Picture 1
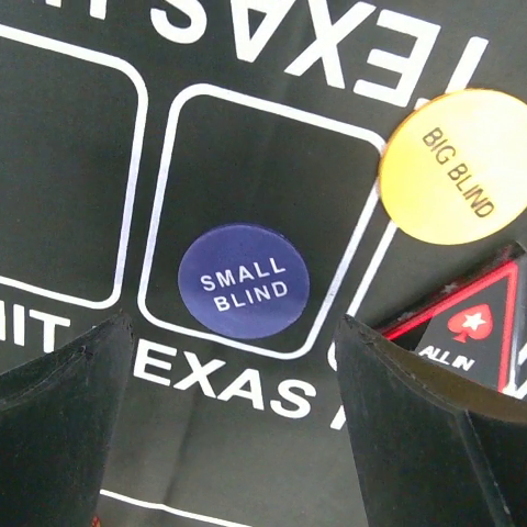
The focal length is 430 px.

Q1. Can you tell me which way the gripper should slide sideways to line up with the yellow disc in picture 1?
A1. right

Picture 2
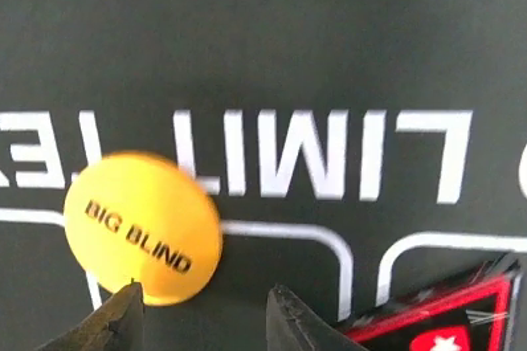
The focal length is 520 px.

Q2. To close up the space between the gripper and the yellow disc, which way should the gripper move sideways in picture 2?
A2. left

